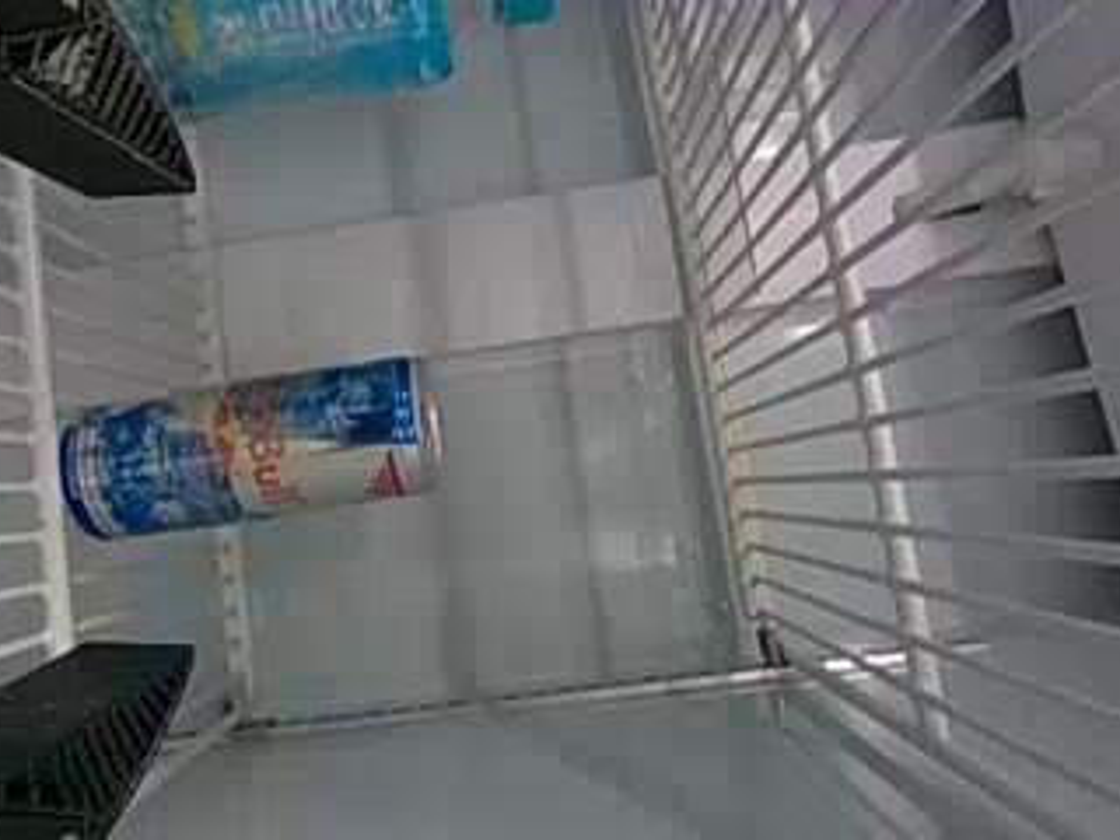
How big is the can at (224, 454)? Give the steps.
Real size: about 13.5 cm
Edge pixels: (65, 481), (438, 419)
Apparent size = sqrt((438 - 65)^2 + (481 - 419)^2) = 378 px
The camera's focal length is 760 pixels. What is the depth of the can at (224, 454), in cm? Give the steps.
Depth = focal length * real size / apparent size = 760 * 13.5 / 378 = 27.1 cm
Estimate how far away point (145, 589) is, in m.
0.45
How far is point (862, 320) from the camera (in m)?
0.24
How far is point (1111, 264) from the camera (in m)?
0.37
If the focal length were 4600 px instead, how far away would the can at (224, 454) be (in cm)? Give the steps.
Depth = focal length * real size / apparent size = 4600 * 13.5 / 378 = 164.3 cm
